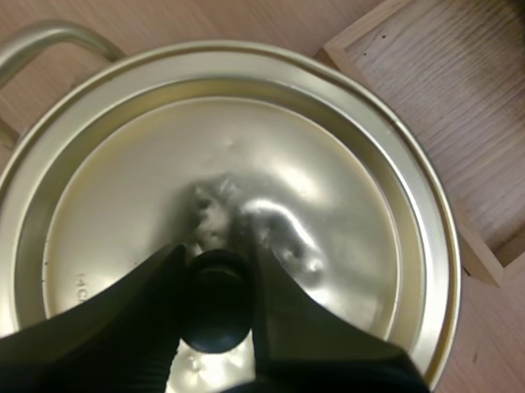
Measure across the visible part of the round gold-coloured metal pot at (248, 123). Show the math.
Actual span ≈ 16.6 cm
Opposite edges: (0, 179), (453, 225)
Span in pixels = sqrt((453 - 0)^2 + (225 - 179)^2) = 455 px
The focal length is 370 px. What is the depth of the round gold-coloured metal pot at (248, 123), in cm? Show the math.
Distance from the camera = focal length * actual span / span in pixels = 370 * 16.6 / 455 = 13.5 cm
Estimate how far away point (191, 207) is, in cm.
14.0
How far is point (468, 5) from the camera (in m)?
0.211
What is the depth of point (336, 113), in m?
0.136
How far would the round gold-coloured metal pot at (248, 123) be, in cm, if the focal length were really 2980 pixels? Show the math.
Distance from the camera = focal length * actual span / span in pixels = 2980 * 16.6 / 455 = 108.7 cm
